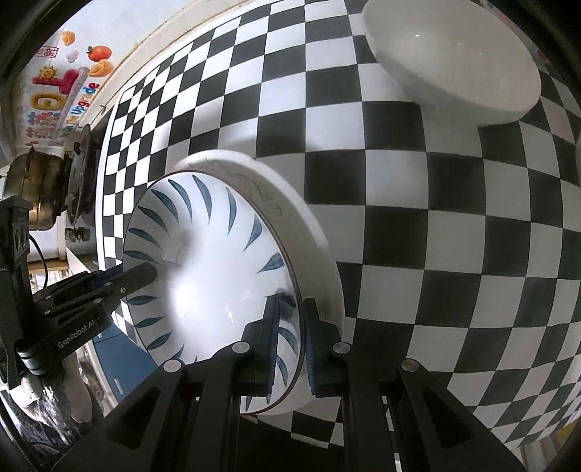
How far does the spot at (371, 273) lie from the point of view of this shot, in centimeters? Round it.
15cm
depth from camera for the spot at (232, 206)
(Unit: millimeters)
147mm
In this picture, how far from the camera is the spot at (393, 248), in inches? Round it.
5in
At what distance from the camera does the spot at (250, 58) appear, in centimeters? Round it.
17cm
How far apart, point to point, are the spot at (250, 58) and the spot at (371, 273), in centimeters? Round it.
24cm
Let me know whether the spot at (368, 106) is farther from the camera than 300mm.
no
